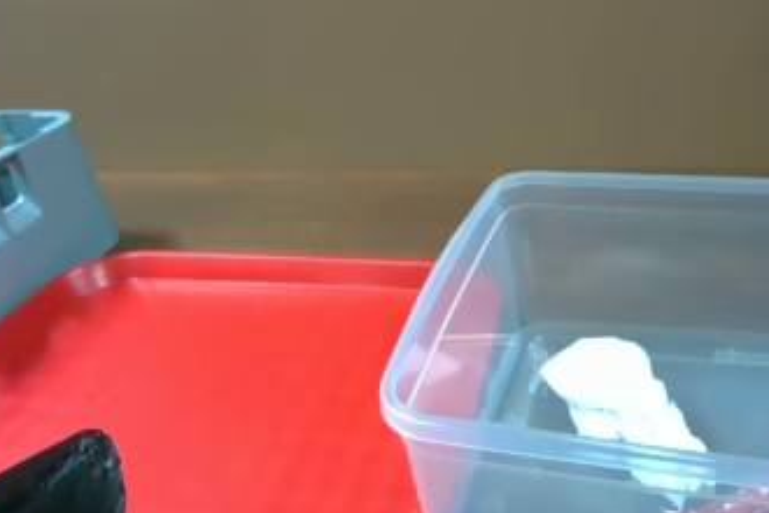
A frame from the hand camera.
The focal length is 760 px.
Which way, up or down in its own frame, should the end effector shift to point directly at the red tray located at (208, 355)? Down.
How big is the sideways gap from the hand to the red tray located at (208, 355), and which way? Left: 15.9 cm.
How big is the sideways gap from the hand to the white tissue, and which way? Right: 4.9 cm.
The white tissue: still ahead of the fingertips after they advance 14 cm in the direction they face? Yes.
